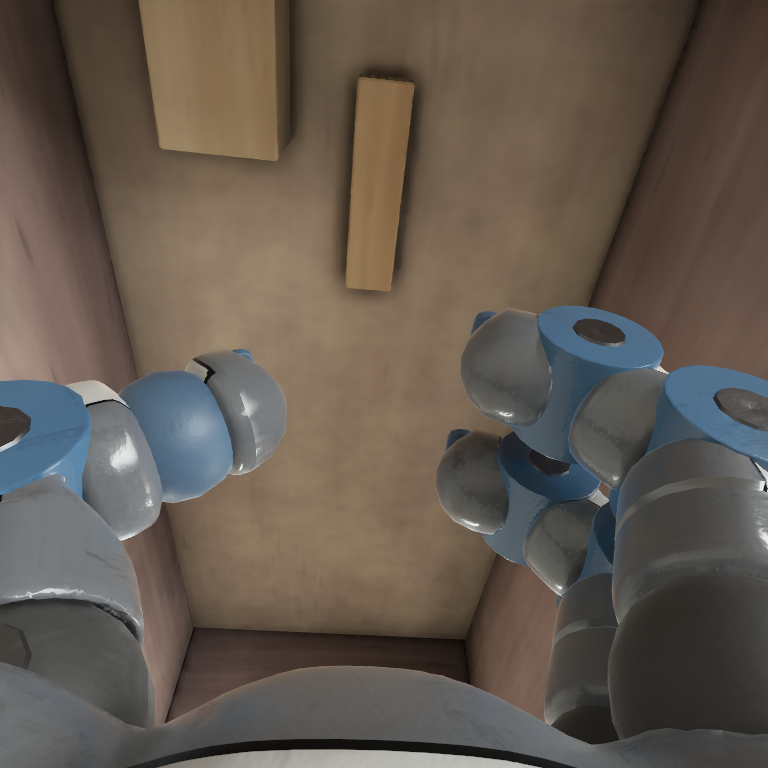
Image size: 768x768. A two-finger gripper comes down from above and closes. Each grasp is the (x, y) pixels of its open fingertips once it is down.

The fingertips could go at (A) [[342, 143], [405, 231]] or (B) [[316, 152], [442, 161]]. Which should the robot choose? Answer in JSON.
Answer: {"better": "B", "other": "finger_hits_object"}

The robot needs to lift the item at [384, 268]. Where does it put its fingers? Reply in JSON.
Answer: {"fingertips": [[322, 184], [427, 194]]}

